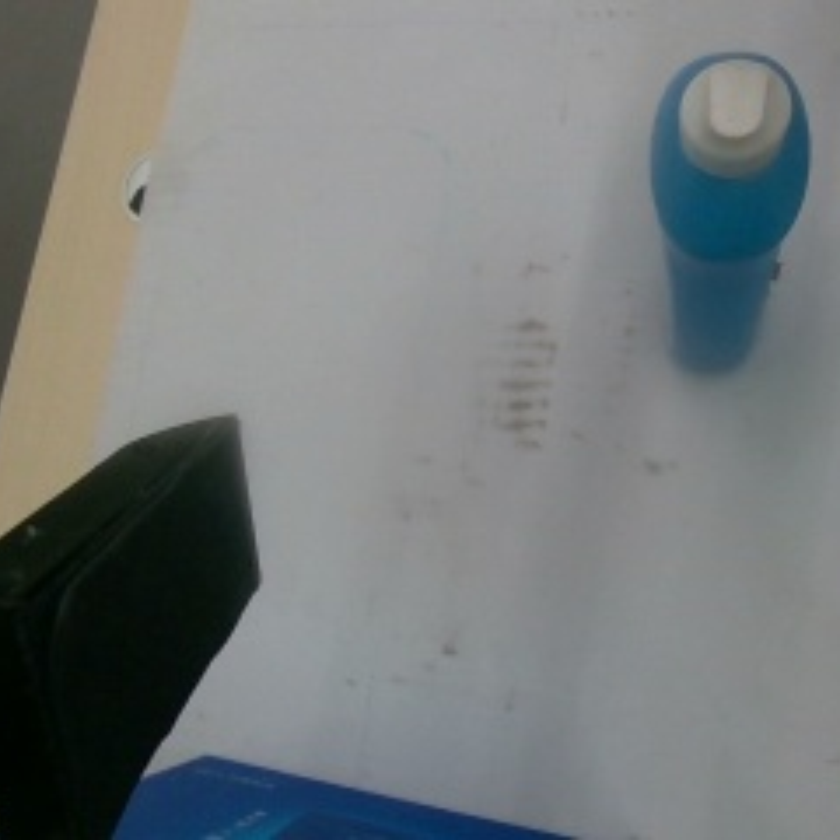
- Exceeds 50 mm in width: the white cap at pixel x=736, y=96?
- No
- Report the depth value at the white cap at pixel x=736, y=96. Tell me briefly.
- Looks like 219 mm.
